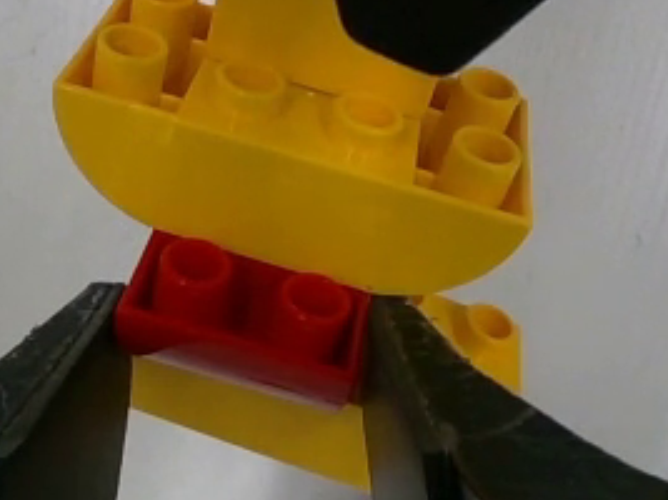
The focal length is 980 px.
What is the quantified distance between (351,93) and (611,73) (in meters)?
0.149

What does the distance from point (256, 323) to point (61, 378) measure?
3.1 cm

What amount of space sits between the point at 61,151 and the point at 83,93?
153 millimetres

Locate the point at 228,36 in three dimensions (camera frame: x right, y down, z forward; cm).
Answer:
(-1.4, -2.9, 12.9)

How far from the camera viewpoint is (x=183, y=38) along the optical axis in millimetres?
133

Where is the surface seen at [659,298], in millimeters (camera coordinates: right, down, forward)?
(86, 13, 266)

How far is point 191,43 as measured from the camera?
0.134 m

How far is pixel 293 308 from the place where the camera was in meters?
0.122

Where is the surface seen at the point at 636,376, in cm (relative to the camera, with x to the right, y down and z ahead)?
(8.1, 3.4, 26.9)

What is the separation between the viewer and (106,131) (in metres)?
0.123

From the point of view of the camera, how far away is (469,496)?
2.87 inches

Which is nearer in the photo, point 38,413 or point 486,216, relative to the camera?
point 38,413

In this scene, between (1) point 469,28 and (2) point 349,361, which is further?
(2) point 349,361

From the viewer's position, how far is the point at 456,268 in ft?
0.419

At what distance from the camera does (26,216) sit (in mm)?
270

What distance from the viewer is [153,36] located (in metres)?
0.125

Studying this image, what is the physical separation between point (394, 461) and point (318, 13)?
0.057 metres

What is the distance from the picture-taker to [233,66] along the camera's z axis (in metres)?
0.125

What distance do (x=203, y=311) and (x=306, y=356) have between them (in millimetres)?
14

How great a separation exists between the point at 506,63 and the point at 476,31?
180mm

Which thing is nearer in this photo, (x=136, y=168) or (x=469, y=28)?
(x=469, y=28)
